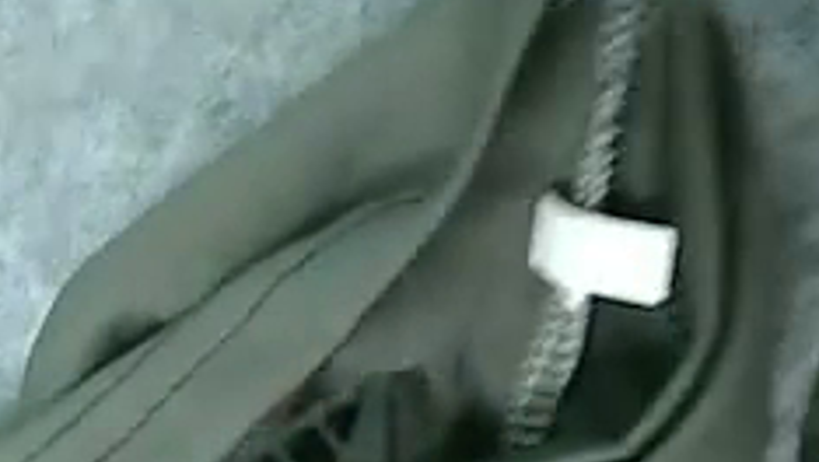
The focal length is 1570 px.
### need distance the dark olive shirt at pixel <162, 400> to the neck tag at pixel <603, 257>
about 0.064 m

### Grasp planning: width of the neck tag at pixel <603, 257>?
about 0.012 m

